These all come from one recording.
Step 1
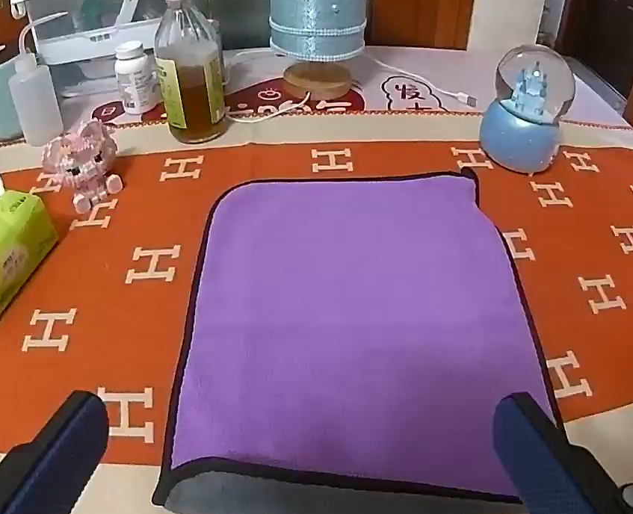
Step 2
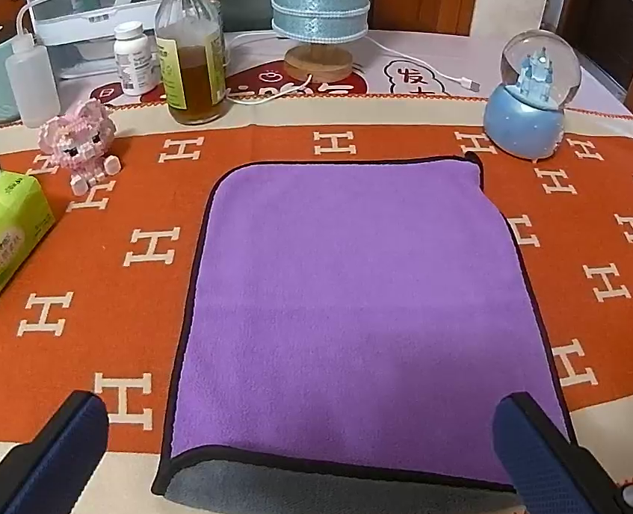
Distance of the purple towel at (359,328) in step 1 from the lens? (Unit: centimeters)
36
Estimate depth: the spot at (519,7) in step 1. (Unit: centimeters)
75
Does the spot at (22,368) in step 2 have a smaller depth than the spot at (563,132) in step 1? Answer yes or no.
yes
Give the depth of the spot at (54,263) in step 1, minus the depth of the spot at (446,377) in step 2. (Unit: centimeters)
8
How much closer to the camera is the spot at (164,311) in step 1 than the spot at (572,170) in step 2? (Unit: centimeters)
13
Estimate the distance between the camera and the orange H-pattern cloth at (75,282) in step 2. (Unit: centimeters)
37
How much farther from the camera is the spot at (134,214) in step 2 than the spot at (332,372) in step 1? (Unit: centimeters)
9
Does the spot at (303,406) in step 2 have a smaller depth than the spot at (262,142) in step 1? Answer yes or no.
yes
